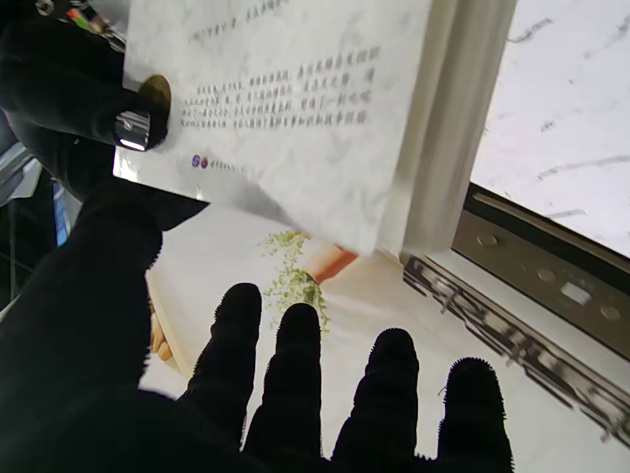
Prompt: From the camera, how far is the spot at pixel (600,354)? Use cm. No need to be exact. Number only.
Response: 44

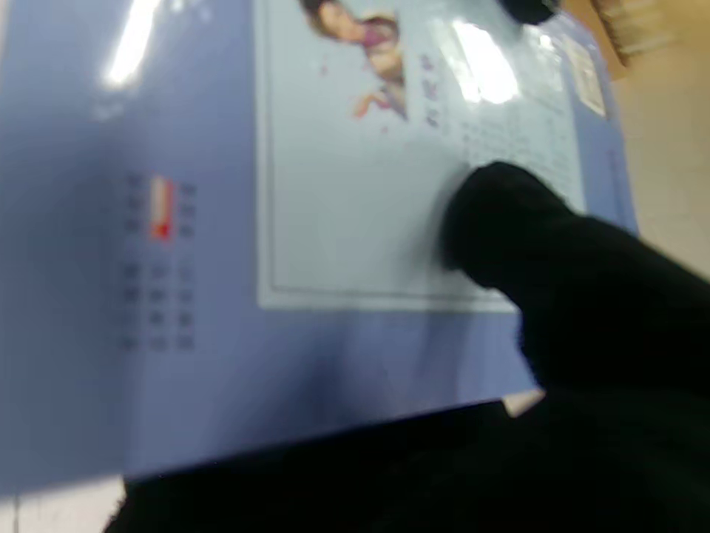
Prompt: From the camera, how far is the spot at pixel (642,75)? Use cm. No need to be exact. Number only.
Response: 64

